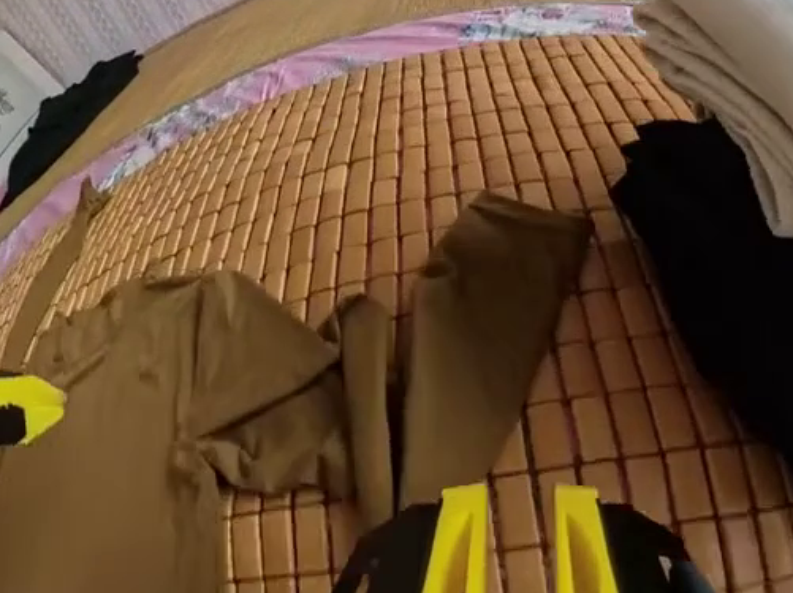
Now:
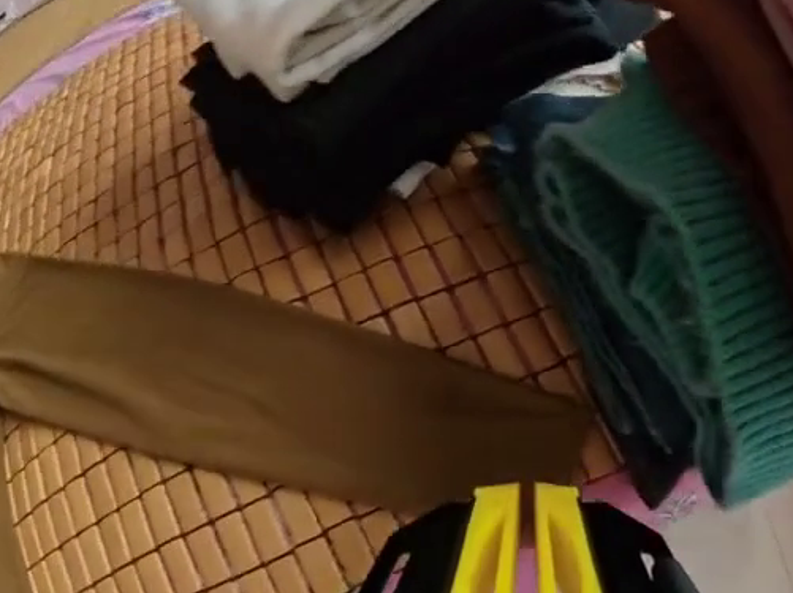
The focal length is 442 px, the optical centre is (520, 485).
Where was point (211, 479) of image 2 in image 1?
out of view
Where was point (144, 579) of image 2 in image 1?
out of view
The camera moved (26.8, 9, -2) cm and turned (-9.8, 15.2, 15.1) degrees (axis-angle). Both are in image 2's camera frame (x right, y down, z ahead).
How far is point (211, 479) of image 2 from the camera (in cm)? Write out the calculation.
Same point in image 1: out of view, so can't triangulate
Estimated depth ≈ 27.7 cm
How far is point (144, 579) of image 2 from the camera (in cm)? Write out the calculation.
Same point in image 1: out of view, so can't triangulate
Estimated depth ≈ 25.9 cm
